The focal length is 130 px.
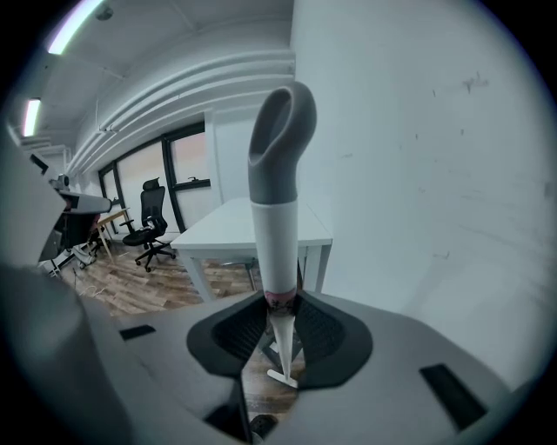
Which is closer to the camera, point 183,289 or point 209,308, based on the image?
point 209,308

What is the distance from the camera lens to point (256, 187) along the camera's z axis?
0.201ft

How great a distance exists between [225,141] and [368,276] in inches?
70.72

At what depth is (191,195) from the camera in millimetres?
1870

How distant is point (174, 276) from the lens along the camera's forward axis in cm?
124.5

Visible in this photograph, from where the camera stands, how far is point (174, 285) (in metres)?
1.124

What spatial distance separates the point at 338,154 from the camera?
0.330 metres

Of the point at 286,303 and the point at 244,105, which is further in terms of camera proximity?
the point at 244,105

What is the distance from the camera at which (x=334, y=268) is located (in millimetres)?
402

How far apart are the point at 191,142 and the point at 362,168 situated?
2294 mm

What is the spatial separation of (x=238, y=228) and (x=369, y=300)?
0.494 meters

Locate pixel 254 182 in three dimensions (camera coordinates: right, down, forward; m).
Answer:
(-0.012, -0.021, 0.061)

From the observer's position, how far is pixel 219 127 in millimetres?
1288

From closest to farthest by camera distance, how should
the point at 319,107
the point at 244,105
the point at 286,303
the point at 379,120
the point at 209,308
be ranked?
the point at 209,308, the point at 286,303, the point at 379,120, the point at 319,107, the point at 244,105

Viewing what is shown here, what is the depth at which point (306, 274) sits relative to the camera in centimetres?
49.1

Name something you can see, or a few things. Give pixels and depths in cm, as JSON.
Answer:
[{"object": "white handle", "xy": [276, 235], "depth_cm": 6.9}]

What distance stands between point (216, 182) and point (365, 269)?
5.739ft

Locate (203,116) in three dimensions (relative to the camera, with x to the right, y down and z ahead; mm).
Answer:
(-992, -1421, 1279)
